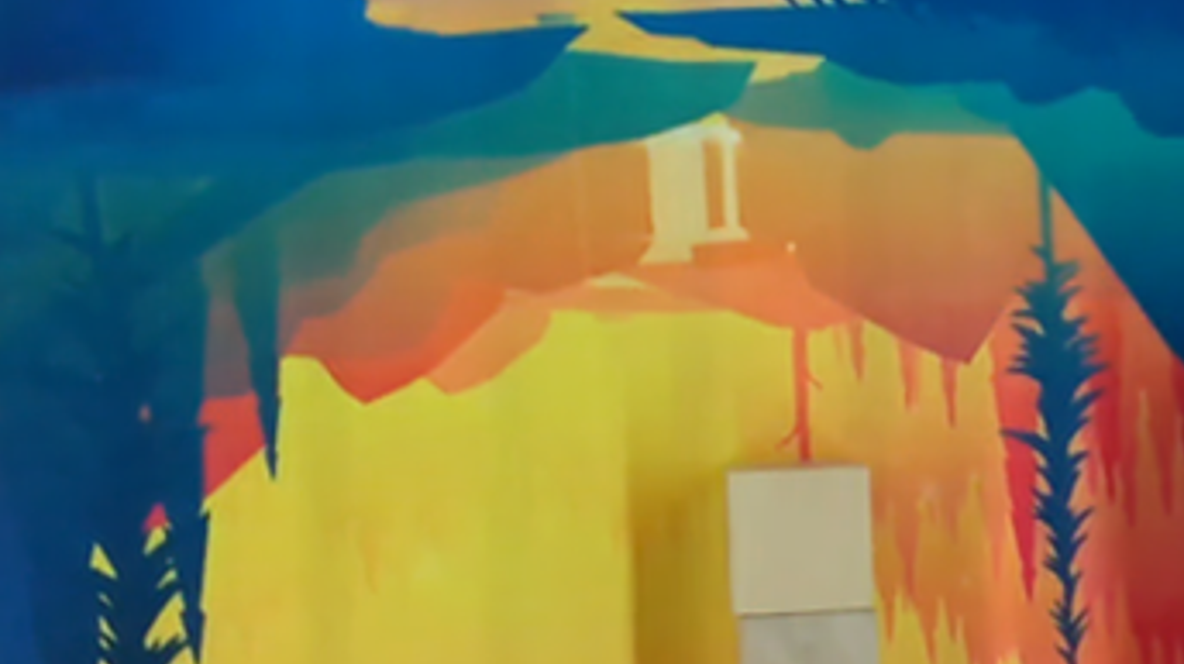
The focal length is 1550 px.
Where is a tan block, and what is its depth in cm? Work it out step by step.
Pixel: (796, 507)
Opposite edges: (797, 469), (803, 610)
Size in pixels = √((803 − 797)² + (610 − 469)²) = 141 px
True size ≈ 2.9 cm
Depth = focal length × true size / size in pixels = 1550 × 2.9 / 141 = 31.9 cm
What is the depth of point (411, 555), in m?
0.338
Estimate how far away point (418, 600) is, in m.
0.339
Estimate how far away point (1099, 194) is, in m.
0.348
